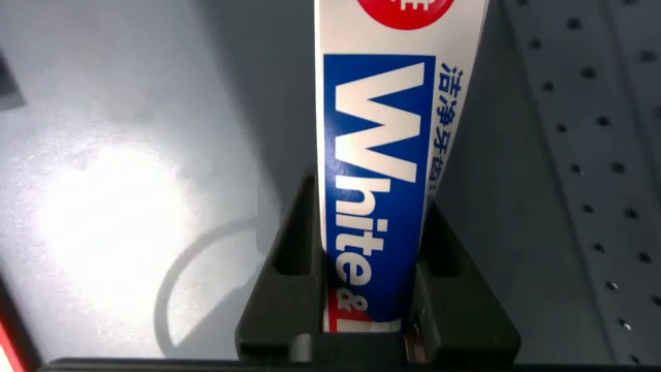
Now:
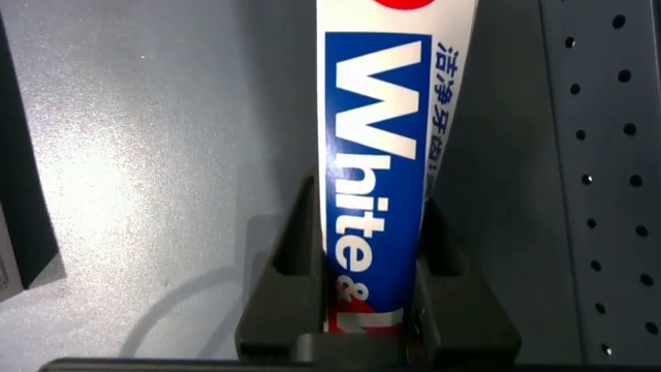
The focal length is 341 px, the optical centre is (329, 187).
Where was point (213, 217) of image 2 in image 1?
[144, 34]
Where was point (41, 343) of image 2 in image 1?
[15, 148]
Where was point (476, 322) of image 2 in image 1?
on the gripper
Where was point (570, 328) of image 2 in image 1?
[529, 125]
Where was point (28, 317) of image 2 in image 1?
[0, 127]
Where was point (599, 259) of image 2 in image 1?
[537, 39]
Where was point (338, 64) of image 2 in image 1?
moved
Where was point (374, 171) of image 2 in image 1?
moved
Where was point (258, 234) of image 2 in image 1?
[189, 47]
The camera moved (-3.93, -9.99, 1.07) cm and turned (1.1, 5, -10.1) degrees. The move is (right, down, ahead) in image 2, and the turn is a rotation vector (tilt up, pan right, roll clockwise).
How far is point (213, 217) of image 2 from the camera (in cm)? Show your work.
Match in image 1: (144, 34)
Lens distortion: small
With the camera's turn undone = (144, 34) rotated by (-1.1, -5, 10.1) degrees = (137, 1)
Disparity in y = 1 - 217 = -216 px
Pixels from centre = 1 - 187 = -186 px
Depth = (focal length * move down - pixels from centre * move ahead) / disparity = (341 * (-9.99) - (-186) * 1.07) / (-216) = (-3406.59 - (-199.02)) / (-216) = -3207.57 / (-216) = 14.8 cm
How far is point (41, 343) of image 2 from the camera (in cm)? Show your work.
Match in image 1: (15, 148)
Lens distortion: small
With the camera's turn undone = (15, 148) rotated by (-1.1, -5, 10.1) degrees = (-31, 90)
Disparity in y = 90 - 343 = -253 px
Pixels from centre = 90 - 187 = -97 px
Depth = (focal length * move down - pixels from centre * move ahead) / disparity = (341 * (-9.99) - (-97) * 1.07) / (-253) = (-3406.59 - (-103.79)) / (-253) = -3302.8 / (-253) = 13.1 cm
